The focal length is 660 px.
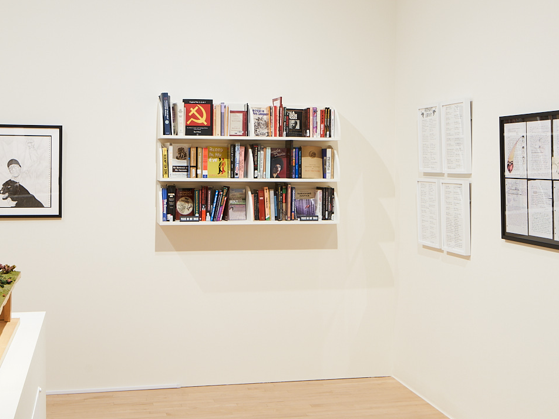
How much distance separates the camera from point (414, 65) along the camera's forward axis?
4.59 metres

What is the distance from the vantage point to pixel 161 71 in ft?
14.6

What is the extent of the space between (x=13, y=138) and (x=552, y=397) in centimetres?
346

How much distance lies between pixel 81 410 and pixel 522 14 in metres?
3.39

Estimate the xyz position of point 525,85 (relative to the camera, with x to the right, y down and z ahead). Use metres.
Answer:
(1.25, -0.63, 3.40)

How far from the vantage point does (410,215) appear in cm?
466

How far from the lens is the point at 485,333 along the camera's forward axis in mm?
3744

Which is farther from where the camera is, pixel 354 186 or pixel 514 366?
pixel 354 186

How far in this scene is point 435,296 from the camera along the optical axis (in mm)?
4317

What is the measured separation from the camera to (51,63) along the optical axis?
14.0ft

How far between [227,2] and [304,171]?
1.29m

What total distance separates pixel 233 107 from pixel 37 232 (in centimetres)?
152

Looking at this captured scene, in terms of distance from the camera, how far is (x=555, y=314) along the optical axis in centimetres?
317

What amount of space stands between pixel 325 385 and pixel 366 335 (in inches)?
19.4

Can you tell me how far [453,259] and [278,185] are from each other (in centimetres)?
130

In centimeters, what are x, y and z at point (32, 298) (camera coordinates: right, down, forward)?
(-161, 58, 429)

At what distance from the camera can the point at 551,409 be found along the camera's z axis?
319 cm

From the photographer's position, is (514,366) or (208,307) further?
(208,307)

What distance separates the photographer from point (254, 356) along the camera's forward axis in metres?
4.66

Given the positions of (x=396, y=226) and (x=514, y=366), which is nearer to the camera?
(x=514, y=366)

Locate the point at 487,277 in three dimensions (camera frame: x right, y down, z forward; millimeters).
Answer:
(1162, 378, 3739)
